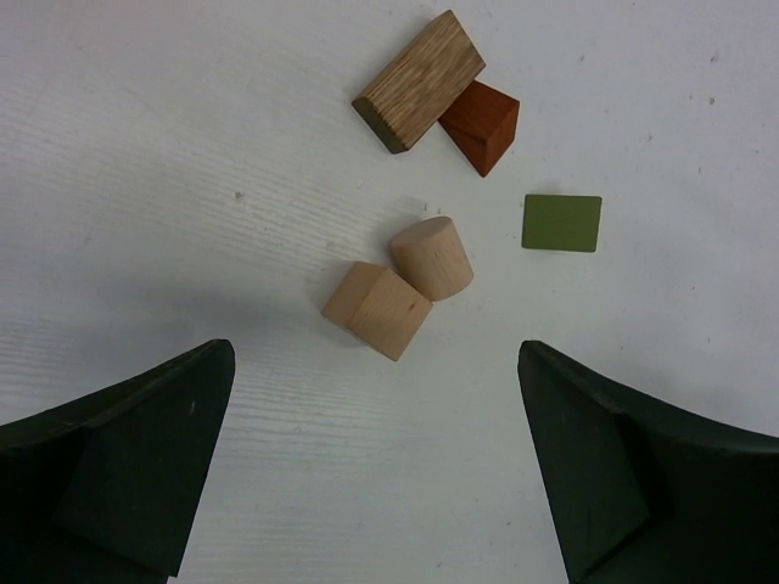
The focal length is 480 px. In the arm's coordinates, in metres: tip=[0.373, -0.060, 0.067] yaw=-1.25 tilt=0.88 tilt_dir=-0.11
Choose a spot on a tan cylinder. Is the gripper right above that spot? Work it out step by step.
Tan cylinder: pixel (435, 256)
Going straight down, the gripper lands at: (308, 342)
Gap right in the image ≈ 0.047 m
Gap up in the image ≈ 0.038 m
Image right, in the arm's axes = (cos(yaw), sin(yaw)) = (cos(-1.25), sin(-1.25)) = (0.315, -0.949)
Image up, in the arm's axes = (-sin(yaw), cos(yaw)) = (0.949, 0.315)
Move = gap right × image right + gap up × image up = 0.047 × (0.315, -0.949) + 0.038 × (0.949, 0.315) = (0.051, -0.033) m
Goal = tip + move = (0.373, -0.060) + (0.051, -0.033) = (0.424, -0.093) m
Distance to move = √(0.051² + (-0.033)²) = 0.061 m
Lined up (within 0.02 m)? 0.061 ≥ 0.02, so no
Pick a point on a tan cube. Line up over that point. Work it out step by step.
Tan cube: pixel (375, 310)
Going straight down, the gripper lands at: (308, 342)
Gap right in the image ≈ 0.019 m
Gap up in the image ≈ 0.016 m
Image right, in the arm's axes = (cos(yaw), sin(yaw)) = (cos(-1.25), sin(-1.25)) = (0.315, -0.949)
Image up, in the arm's axes = (-sin(yaw), cos(yaw)) = (0.949, 0.315)
Move = gap right × image right + gap up × image up = 0.019 × (0.315, -0.949) + 0.016 × (0.949, 0.315) = (0.021, -0.013) m
Goal = tip + move = (0.373, -0.060) + (0.021, -0.013) = (0.394, -0.073) m
Distance to move = √(0.021² + (-0.013)²) = 0.025 m
Lined up to begin with (within 0.02 m)? 0.025 ≥ 0.02, so no
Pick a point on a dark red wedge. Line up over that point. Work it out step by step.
Dark red wedge: pixel (483, 125)
Going straight down, the gripper lands at: (308, 342)
Gap right in the image ≈ 0.077 m
Gap up in the image ≈ 0.098 m
Image right, in the arm's axes = (cos(yaw), sin(yaw)) = (cos(-1.25), sin(-1.25)) = (0.315, -0.949)
Image up, in the arm's axes = (-sin(yaw), cos(yaw)) = (0.949, 0.315)
Move = gap right × image right + gap up × image up = 0.077 × (0.315, -0.949) + 0.098 × (0.949, 0.315) = (0.117, -0.042) m
Goal = tip + move = (0.373, -0.060) + (0.117, -0.042) = (0.490, -0.102) m
Distance to move = √(0.117² + (-0.042)²) = 0.124 m
Lined up to begin with (within 0.02 m)? 0.124 ≥ 0.02, so no
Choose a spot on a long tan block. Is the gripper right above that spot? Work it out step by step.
Long tan block: pixel (420, 82)
Going straight down, the gripper lands at: (308, 342)
Gap right in the image ≈ 0.044 m
Gap up in the image ≈ 0.112 m
Image right, in the arm's axes = (cos(yaw), sin(yaw)) = (cos(-1.25), sin(-1.25)) = (0.315, -0.949)
Image up, in the arm's axes = (-sin(yaw), cos(yaw)) = (0.949, 0.315)
Move = gap right × image right + gap up × image up = 0.044 × (0.315, -0.949) + 0.112 × (0.949, 0.315) = (0.120, -0.006) m
Goal = tip + move = (0.373, -0.060) + (0.120, -0.006) = (0.493, -0.066) m
Distance to move = √(0.120² + (-0.006)²) = 0.120 m
Lined up (within 0.02 m)? 0.120 ≥ 0.02, so no
